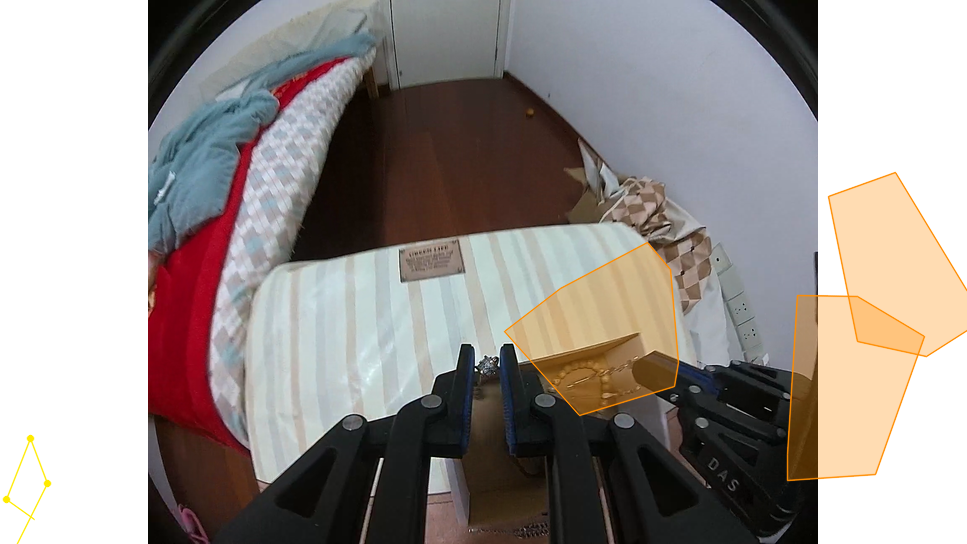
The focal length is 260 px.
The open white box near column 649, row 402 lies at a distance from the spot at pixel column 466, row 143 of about 128 cm.
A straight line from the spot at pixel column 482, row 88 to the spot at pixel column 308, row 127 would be 157 cm long.
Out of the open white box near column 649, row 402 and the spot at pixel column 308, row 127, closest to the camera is the open white box near column 649, row 402.
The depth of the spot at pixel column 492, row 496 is 19 cm.
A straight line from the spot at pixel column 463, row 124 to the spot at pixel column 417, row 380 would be 140 cm long.
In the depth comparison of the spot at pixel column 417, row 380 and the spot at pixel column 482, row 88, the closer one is the spot at pixel column 417, row 380.
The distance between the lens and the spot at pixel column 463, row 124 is 123 cm.
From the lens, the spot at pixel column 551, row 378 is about 24 cm away.
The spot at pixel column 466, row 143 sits 114 cm from the camera.
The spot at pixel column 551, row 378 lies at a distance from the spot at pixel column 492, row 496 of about 14 cm.
